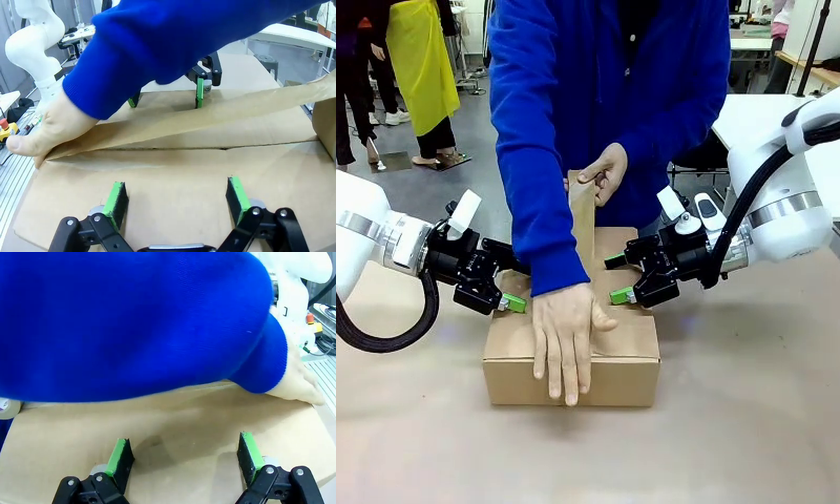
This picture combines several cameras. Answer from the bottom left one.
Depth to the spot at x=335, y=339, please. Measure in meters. approx. 0.653 meters
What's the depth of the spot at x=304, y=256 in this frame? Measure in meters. approx. 0.381 meters
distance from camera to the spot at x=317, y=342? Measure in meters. approx. 0.654 meters
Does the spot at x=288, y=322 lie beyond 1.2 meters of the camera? no
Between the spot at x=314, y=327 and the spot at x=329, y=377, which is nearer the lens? the spot at x=329, y=377
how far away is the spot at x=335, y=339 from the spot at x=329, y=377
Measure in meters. approx. 0.303 meters
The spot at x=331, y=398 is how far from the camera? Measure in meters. approx. 0.452 meters
